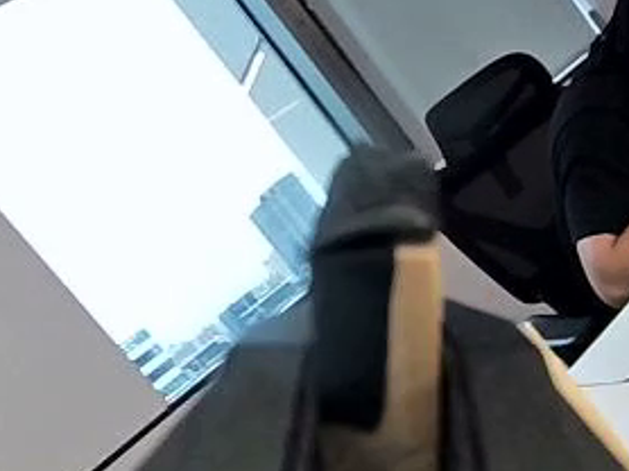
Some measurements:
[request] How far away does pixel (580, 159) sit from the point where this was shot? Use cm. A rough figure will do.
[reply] It's roughly 101 cm from the lens.
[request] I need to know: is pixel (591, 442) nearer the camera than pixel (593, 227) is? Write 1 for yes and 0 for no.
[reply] 1
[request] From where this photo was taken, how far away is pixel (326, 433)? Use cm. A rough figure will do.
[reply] Around 8 cm.
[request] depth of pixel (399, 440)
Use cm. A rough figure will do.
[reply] I'd say 8 cm.
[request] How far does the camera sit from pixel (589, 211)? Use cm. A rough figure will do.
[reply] 98 cm or so.
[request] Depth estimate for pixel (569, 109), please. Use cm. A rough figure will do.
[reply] The depth is 105 cm.
